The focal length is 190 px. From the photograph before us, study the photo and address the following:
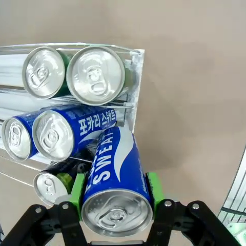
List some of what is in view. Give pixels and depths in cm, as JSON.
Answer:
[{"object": "tilted blue-and-white can", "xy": [112, 164], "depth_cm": 13.4}]

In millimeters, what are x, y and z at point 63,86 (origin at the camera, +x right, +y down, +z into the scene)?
(-56, -35, 166)

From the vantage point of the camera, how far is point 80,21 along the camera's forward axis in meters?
0.278

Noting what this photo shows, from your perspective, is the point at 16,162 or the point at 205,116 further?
the point at 16,162

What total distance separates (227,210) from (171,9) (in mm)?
497

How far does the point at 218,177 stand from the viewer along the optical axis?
29.9 centimetres

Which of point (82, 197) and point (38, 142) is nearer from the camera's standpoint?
point (82, 197)

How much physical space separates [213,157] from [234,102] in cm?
10.0

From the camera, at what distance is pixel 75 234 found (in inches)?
3.10

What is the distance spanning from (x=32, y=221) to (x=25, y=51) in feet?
1.066

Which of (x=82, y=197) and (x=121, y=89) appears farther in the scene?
(x=121, y=89)

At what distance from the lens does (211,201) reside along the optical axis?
31.1cm

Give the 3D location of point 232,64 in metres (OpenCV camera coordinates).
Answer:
(0.181, -0.095, 0.254)

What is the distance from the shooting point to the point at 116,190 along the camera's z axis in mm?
108

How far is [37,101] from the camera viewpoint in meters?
0.320

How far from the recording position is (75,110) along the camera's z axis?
0.192 meters

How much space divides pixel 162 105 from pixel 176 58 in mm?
78

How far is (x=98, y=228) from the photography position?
11.3 cm
